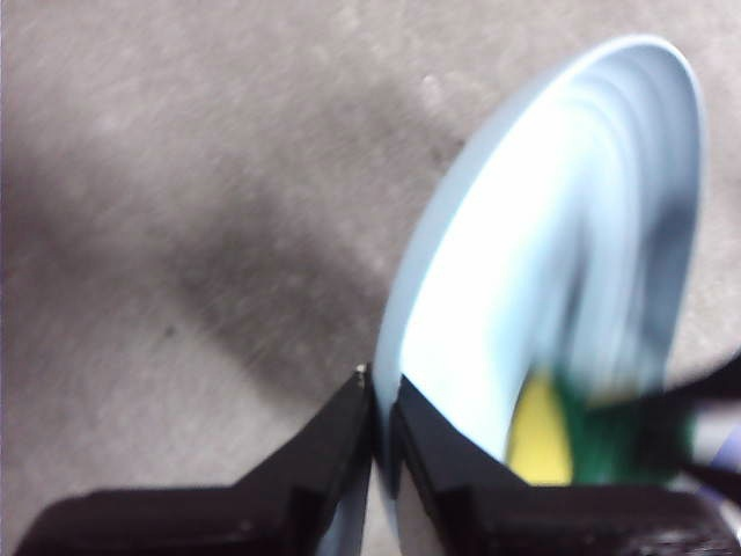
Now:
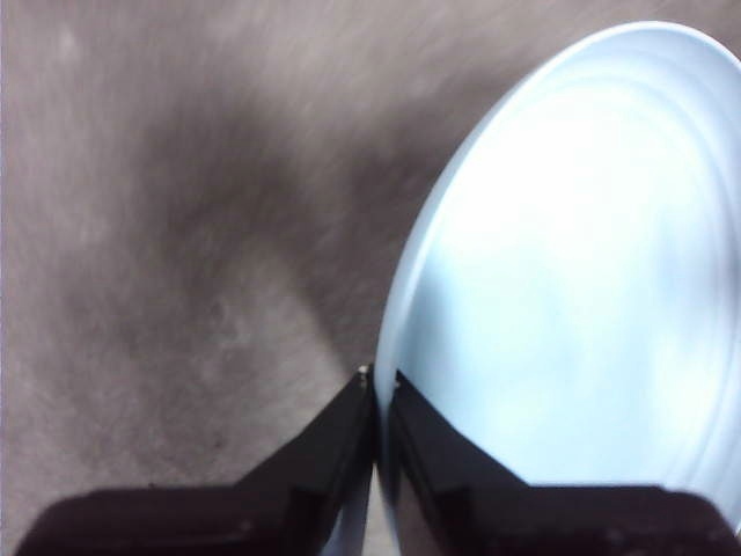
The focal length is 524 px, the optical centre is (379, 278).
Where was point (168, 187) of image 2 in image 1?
out of view
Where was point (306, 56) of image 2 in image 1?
out of view
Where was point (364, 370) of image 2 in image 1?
on the gripper
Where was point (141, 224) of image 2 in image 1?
out of view
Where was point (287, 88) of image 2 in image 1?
out of view
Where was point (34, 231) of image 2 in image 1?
out of view
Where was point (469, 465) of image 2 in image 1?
on the gripper
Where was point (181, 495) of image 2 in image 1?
on the gripper
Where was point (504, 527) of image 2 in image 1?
on the gripper
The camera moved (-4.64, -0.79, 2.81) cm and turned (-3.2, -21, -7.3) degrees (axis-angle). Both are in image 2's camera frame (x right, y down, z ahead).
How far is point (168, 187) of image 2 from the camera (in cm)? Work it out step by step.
In image 1: out of view, so can't triangulate
Depth by eye ≈ 23.1 cm
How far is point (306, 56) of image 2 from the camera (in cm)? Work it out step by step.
In image 1: out of view, so can't triangulate
Depth by eye ≈ 24.9 cm
